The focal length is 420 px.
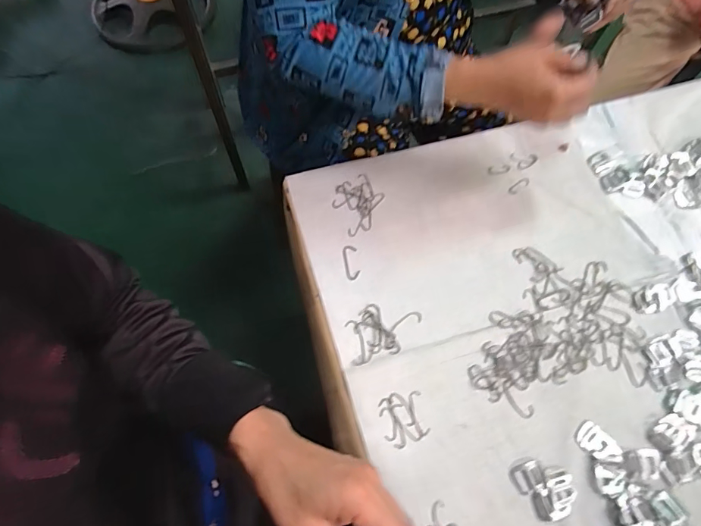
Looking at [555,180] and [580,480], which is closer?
[580,480]

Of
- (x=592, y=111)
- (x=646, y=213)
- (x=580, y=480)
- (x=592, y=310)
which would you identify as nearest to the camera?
(x=580, y=480)

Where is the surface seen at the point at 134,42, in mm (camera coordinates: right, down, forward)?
(-911, -931, 1781)

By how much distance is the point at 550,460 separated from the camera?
0.42 m

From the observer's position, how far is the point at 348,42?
427 millimetres

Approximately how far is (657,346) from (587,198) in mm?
196

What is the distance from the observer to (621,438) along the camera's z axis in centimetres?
43.4

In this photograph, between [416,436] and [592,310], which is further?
[592,310]

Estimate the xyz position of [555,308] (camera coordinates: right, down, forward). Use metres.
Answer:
(0.236, 0.052, 0.486)

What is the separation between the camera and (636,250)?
20.67 inches

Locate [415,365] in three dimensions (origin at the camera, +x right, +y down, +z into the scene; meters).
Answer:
(0.070, 0.110, 0.454)

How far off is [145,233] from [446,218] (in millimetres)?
1212

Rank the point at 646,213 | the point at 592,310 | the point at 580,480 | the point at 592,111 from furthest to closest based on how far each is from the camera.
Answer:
the point at 592,111 > the point at 646,213 > the point at 592,310 > the point at 580,480

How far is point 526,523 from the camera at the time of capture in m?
0.40

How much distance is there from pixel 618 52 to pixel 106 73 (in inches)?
68.56

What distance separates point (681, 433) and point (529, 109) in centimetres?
37.0

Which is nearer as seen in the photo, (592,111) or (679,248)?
(679,248)

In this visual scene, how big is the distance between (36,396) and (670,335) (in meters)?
0.58

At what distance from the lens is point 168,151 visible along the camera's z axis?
61.11 inches

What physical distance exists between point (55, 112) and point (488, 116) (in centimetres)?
168.8

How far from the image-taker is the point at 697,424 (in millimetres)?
441

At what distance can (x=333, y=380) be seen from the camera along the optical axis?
1.466ft

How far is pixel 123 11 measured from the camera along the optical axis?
1754 millimetres
